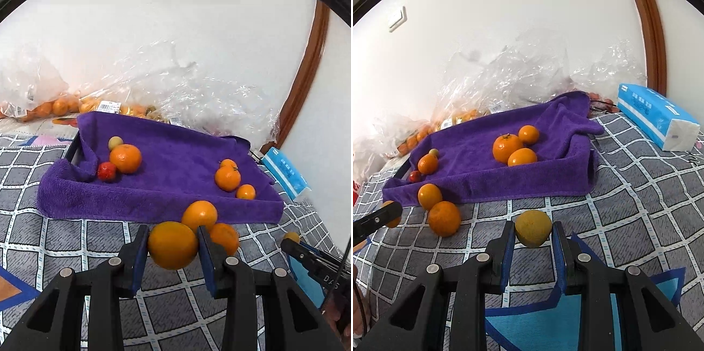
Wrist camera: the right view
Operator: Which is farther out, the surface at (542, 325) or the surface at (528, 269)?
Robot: surface at (528, 269)
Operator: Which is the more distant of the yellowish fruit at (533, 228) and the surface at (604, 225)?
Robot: surface at (604, 225)
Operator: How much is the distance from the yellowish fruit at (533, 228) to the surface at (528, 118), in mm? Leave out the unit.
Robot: 265
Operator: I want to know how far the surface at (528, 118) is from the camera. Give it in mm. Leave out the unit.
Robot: 322
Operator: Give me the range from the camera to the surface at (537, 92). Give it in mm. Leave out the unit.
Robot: 333
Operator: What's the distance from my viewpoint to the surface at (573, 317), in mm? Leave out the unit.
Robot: 79
